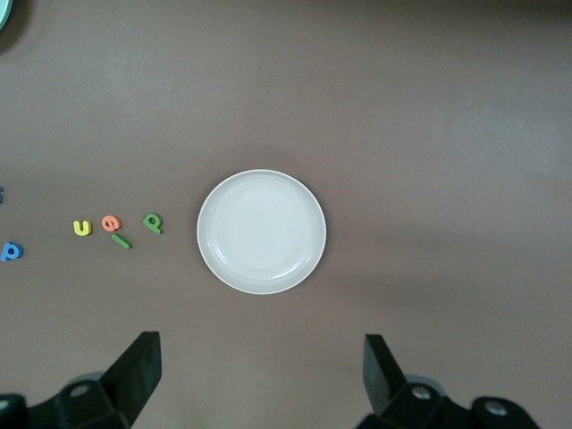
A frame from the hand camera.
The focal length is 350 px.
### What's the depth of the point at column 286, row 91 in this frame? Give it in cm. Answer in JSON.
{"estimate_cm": 51.3}

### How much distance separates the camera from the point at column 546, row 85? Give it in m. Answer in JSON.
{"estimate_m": 0.509}

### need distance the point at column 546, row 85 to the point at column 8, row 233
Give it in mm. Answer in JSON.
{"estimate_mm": 870}

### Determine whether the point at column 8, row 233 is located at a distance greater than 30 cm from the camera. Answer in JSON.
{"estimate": true}

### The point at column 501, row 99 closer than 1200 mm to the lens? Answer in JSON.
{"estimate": true}

